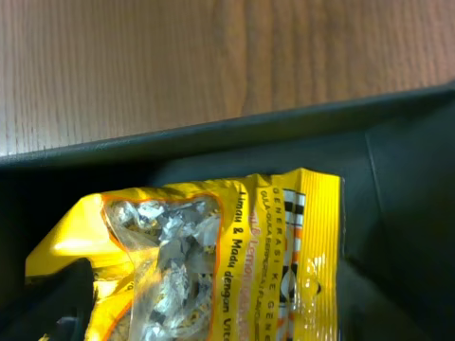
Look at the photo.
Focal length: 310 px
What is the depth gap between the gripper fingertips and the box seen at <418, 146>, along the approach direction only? around 5.9 centimetres
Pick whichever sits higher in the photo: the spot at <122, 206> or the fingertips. the spot at <122, 206>
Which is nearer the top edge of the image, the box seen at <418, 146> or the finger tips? the box seen at <418, 146>
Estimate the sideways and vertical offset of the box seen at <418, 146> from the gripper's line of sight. 9.4 centimetres right, 2.3 centimetres up
